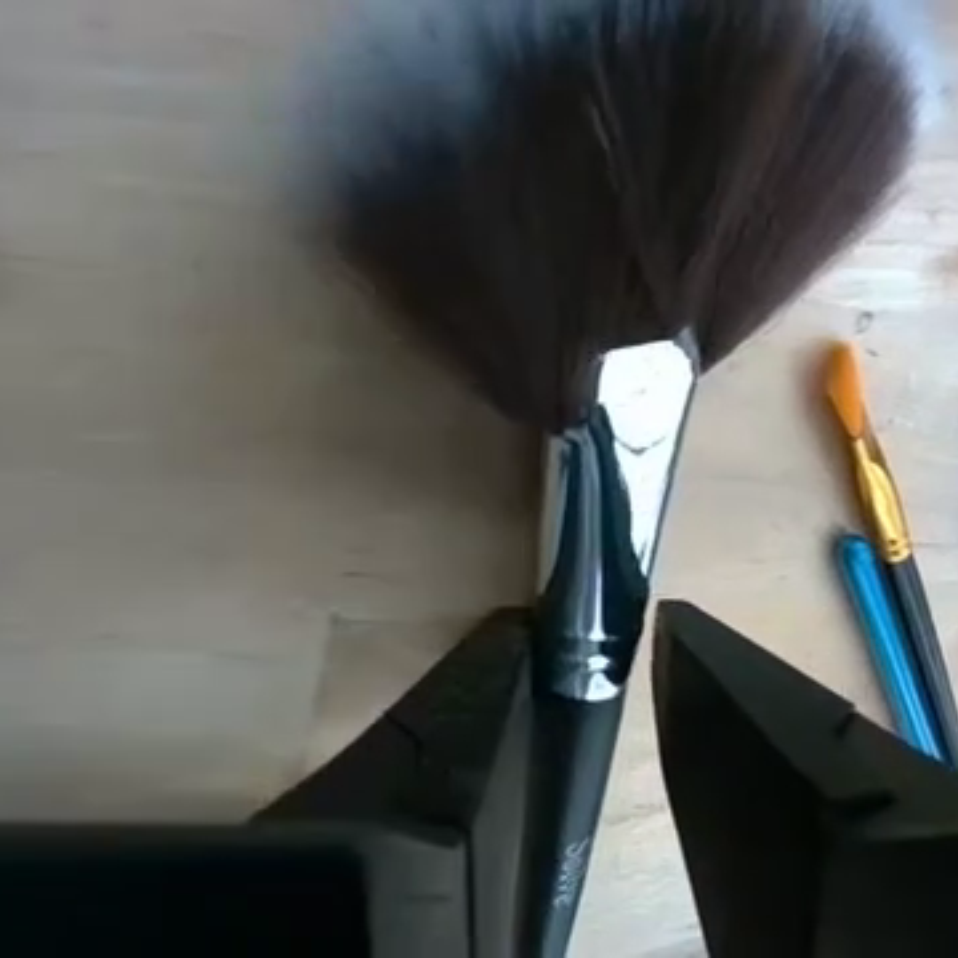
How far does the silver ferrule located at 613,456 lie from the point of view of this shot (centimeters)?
8.7 cm
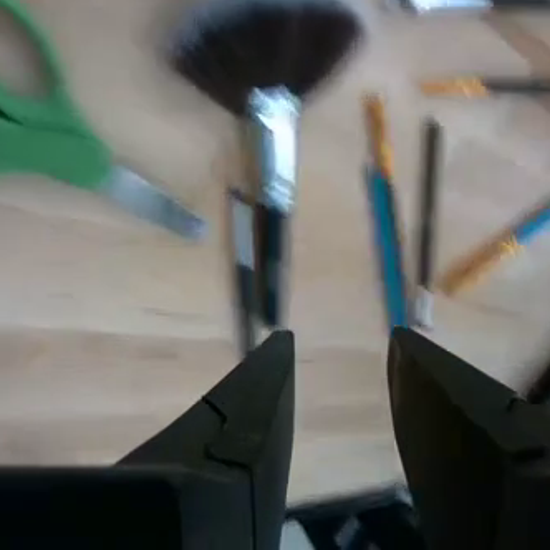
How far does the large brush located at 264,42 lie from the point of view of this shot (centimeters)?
17.6 cm
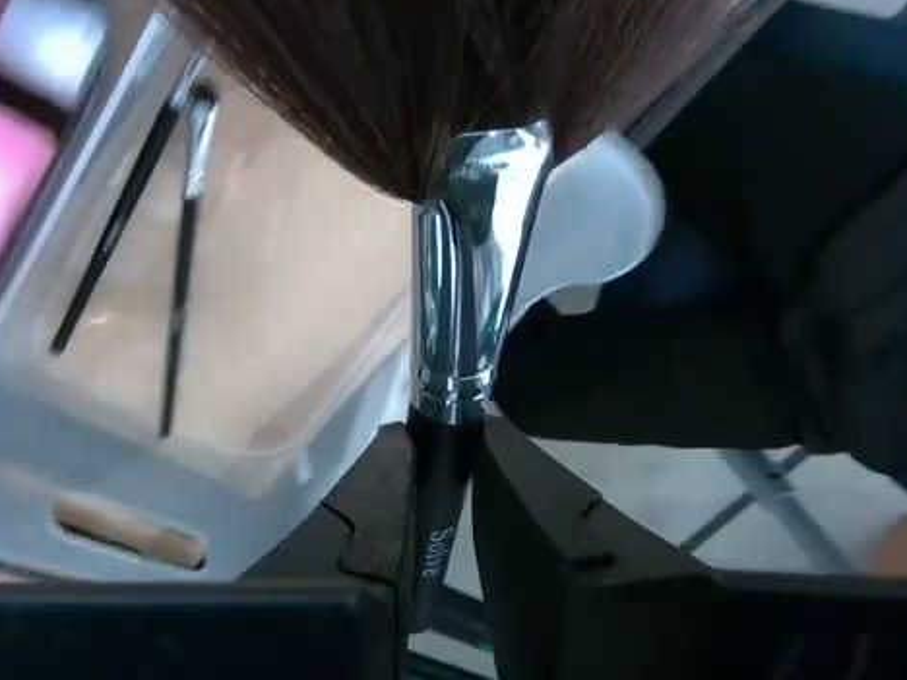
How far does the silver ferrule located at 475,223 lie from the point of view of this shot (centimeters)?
8.1 cm
